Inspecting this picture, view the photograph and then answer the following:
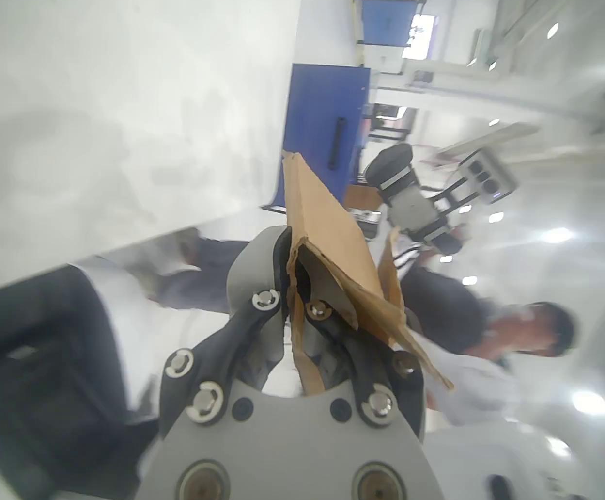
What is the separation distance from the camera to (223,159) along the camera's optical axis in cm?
38.1

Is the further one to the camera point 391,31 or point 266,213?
point 391,31

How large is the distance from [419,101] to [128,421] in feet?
22.437

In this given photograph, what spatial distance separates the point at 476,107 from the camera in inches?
190.46

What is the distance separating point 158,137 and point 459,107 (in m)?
6.686

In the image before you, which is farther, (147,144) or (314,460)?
(147,144)

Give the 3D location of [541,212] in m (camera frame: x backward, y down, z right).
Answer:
(-4.829, -0.810, 5.164)

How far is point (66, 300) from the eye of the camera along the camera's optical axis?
1.662ft

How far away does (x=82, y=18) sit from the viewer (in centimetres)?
14.8

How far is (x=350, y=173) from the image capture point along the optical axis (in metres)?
0.688

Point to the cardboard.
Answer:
(326, 235)

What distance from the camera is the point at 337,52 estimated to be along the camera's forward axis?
11.397ft

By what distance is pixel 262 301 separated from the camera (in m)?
0.088

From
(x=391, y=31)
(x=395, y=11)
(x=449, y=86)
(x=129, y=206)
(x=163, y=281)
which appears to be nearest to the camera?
(x=129, y=206)

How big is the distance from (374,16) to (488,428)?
17.885 ft

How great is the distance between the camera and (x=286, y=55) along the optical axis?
51.7cm

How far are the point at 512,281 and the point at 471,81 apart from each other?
4276 mm

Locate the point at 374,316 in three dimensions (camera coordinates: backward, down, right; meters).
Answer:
(-0.086, 0.025, 0.027)
